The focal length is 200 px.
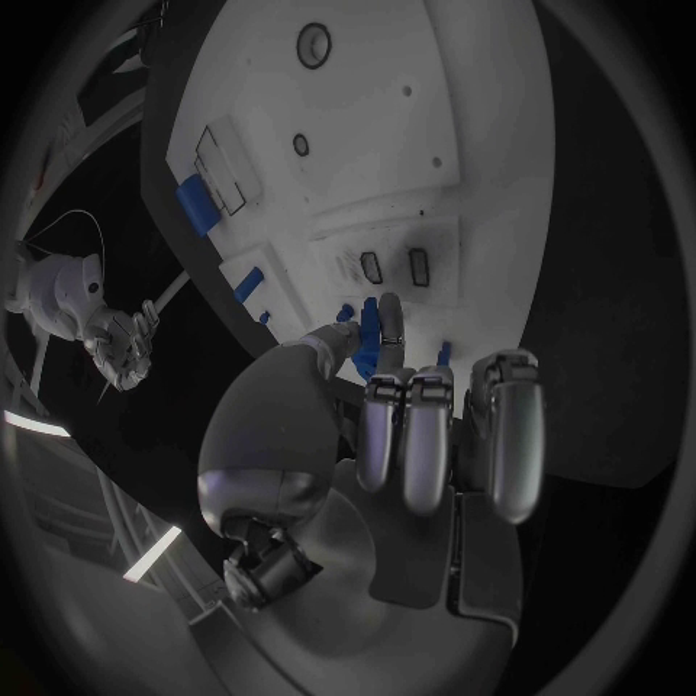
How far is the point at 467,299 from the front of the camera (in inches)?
4.79

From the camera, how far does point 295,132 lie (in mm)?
92

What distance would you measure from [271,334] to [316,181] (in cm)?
32.9

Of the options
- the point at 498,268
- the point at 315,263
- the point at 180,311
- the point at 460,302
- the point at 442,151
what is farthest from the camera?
the point at 180,311

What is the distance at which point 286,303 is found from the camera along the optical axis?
0.23 m

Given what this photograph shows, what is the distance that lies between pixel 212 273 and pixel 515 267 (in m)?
0.49

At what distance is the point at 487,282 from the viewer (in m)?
0.10

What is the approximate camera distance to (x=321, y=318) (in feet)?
0.79

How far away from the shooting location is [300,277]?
205mm

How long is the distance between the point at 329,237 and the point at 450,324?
10.8 centimetres

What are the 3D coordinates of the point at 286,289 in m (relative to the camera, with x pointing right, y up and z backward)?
(-0.076, 0.056, -0.219)

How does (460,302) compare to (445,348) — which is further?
(445,348)

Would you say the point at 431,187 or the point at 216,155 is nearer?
the point at 431,187

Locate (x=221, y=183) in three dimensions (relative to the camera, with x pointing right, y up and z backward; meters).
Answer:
(-0.123, 0.125, -0.135)

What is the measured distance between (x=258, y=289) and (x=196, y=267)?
32.4 centimetres

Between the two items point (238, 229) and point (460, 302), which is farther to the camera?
point (238, 229)

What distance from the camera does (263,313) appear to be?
10.82 inches

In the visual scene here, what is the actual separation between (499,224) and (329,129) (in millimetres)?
102

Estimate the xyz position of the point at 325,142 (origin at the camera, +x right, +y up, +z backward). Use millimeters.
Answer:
(-15, 96, -90)

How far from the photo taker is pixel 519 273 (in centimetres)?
8.8

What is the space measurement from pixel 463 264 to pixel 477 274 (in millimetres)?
11

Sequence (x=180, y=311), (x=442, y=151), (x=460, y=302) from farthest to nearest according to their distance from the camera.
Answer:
(x=180, y=311) > (x=460, y=302) > (x=442, y=151)

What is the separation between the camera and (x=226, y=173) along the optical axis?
124 millimetres
